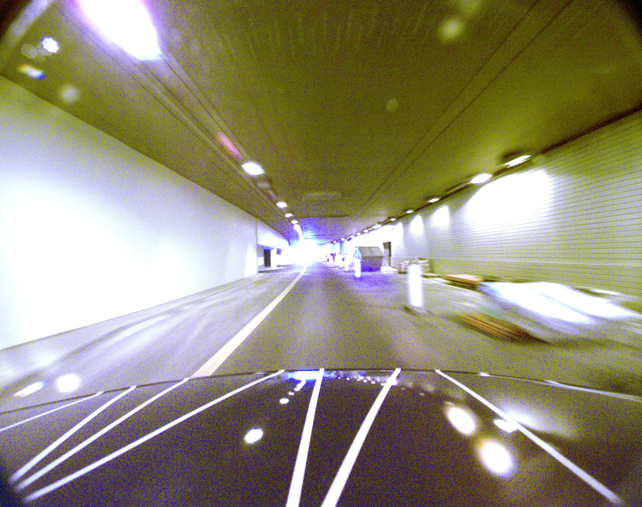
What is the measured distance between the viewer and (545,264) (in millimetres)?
6829

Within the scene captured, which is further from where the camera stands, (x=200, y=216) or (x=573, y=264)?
(x=200, y=216)

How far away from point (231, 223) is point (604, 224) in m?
13.7

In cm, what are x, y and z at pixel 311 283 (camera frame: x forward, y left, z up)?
(1258, 59, -154)

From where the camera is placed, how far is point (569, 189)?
6.14 metres

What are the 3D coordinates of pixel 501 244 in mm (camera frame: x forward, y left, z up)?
(8520, -6767, 446)

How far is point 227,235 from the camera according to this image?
11881 millimetres

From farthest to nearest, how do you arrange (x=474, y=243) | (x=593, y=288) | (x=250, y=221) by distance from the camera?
1. (x=250, y=221)
2. (x=474, y=243)
3. (x=593, y=288)

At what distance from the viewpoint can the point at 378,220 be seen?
2006 cm

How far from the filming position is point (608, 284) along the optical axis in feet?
17.3

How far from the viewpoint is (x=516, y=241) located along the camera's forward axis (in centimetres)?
786

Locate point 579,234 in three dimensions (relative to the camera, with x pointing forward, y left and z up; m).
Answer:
(5.90, -6.74, 0.56)

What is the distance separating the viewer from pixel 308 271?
2046 centimetres

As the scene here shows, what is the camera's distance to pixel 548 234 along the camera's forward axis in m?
6.70

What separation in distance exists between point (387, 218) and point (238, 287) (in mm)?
13462

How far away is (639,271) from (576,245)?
4.36ft

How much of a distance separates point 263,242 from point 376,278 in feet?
33.9

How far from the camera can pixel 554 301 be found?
4005 mm

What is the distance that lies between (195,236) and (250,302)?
3508 mm

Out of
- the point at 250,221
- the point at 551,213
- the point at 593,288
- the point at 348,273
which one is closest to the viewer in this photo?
the point at 593,288

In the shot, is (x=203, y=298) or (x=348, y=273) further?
(x=348, y=273)

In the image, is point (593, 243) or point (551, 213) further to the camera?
point (551, 213)

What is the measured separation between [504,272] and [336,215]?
34.6ft
